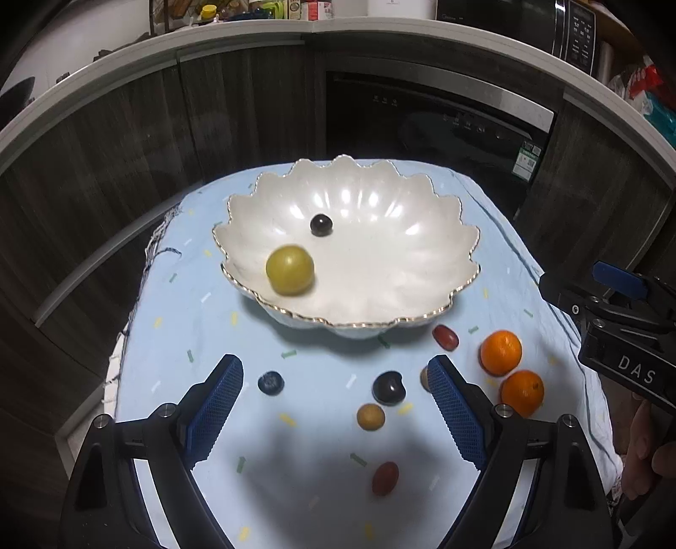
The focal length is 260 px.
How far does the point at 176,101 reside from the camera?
359mm

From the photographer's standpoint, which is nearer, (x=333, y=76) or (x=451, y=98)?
(x=451, y=98)

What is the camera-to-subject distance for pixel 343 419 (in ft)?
0.643

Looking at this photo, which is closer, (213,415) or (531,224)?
(213,415)

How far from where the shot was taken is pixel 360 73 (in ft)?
1.587

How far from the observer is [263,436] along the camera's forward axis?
184mm

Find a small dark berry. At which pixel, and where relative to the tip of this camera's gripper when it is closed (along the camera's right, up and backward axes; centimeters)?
[321,224], offset (-1.4, 11.3, -18.4)

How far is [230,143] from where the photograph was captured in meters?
0.536

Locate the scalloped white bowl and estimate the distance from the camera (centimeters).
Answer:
(423, 270), 28.6 centimeters

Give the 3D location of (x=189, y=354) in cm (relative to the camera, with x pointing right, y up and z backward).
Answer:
(-14.4, -6.6, -22.6)

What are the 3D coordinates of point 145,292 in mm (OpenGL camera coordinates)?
(-236, -5, -264)

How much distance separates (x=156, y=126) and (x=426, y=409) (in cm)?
64.8

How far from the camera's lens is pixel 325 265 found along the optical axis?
29.6cm

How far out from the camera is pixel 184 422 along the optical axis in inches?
2.49

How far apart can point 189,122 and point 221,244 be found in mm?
419

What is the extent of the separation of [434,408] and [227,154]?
0.667 meters

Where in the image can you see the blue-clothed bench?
(321, 455)

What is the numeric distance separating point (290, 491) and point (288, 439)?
0.046 metres

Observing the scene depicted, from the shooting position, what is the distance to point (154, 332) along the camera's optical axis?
235 mm

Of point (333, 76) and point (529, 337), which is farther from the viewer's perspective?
point (333, 76)

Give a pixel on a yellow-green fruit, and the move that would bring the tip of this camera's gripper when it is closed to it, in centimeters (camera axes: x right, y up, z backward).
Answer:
[290,270], offset (-4.1, 5.2, -11.5)
